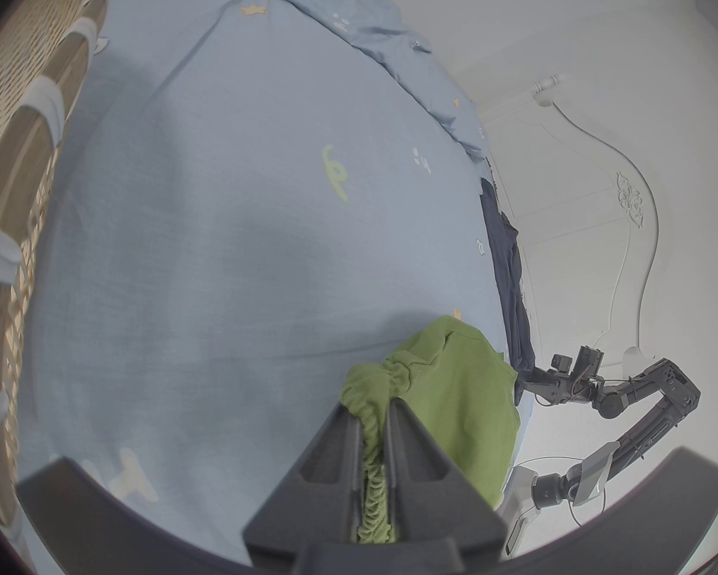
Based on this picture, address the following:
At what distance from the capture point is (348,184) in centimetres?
17.5

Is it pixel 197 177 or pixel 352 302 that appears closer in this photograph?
pixel 197 177

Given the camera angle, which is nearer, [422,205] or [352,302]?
[352,302]

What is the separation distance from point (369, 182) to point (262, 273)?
138 mm

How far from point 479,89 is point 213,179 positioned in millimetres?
1633

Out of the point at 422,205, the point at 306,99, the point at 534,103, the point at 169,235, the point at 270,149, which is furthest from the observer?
the point at 534,103

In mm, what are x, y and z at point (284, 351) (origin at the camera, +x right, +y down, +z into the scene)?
(-39, 34, 114)

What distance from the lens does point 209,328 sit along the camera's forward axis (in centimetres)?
9.0

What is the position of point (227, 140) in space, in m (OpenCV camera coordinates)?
(-0.080, -0.087, 0.108)

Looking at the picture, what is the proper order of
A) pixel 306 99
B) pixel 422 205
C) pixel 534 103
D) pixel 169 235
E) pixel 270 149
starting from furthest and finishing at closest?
1. pixel 534 103
2. pixel 422 205
3. pixel 306 99
4. pixel 270 149
5. pixel 169 235

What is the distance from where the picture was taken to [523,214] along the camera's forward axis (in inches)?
31.04

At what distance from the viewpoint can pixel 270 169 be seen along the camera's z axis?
0.415 ft

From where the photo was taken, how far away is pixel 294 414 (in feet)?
0.357

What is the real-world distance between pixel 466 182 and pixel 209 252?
1.834ft

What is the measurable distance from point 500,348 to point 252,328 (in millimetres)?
472

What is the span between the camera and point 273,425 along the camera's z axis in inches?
3.92

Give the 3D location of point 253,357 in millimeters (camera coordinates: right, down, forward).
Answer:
(-52, 34, 102)

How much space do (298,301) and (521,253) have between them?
1.002 meters

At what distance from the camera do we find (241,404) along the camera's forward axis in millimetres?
92

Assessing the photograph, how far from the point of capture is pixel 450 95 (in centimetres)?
43.0

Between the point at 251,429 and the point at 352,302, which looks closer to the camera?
the point at 251,429

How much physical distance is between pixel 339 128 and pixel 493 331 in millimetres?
415

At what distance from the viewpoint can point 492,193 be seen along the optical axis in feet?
2.100
